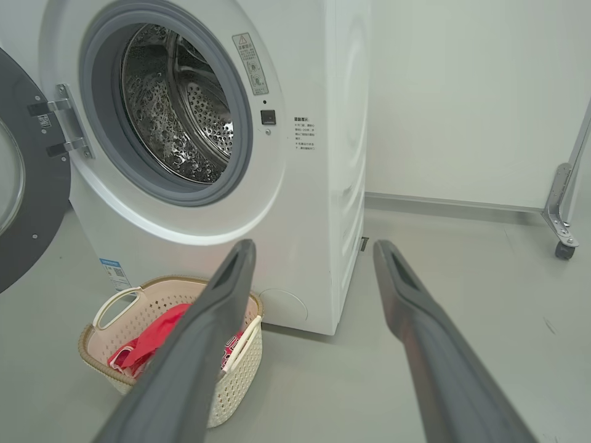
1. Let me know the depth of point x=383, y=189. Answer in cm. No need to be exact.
111
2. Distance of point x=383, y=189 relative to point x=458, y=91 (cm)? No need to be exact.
38
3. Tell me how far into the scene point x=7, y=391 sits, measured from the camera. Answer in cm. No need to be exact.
60
